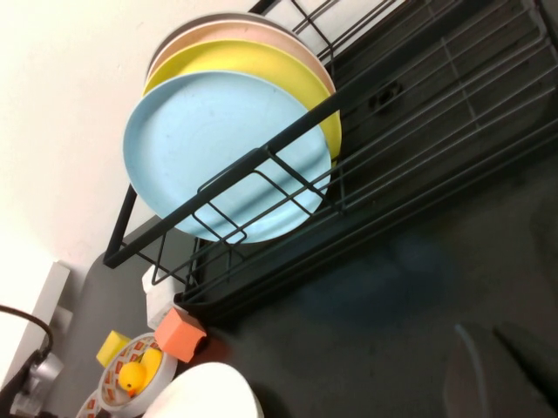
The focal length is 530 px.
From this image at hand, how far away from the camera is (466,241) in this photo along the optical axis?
394mm

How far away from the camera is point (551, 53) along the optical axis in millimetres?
427

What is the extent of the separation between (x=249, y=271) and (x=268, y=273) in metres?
0.033

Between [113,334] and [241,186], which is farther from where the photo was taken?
[113,334]

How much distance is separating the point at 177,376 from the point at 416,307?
27.7cm

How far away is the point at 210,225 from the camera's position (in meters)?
0.533

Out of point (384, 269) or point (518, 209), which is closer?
point (518, 209)

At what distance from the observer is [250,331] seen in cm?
49.9

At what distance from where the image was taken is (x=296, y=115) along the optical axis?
45.8 cm

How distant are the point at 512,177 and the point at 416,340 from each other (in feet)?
0.467

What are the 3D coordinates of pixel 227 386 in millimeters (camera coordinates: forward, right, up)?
(458, -42, -143)

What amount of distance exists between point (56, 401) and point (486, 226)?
0.616 m

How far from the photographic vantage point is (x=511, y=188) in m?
0.393

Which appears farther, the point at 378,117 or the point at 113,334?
the point at 113,334

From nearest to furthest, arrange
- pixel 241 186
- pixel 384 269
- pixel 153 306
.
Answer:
pixel 384 269, pixel 241 186, pixel 153 306

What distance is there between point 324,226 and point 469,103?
0.542 ft

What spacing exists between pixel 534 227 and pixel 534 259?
0.080 feet

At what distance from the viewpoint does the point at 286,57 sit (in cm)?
45.1

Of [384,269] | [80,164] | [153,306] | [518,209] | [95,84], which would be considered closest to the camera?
[518,209]

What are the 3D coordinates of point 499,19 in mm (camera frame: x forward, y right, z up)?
(494, 206, 187)

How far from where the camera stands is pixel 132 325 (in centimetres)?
69.5

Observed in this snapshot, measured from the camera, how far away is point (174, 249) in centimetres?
69.0

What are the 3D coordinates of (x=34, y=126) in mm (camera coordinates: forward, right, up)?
(777, -353, 137)
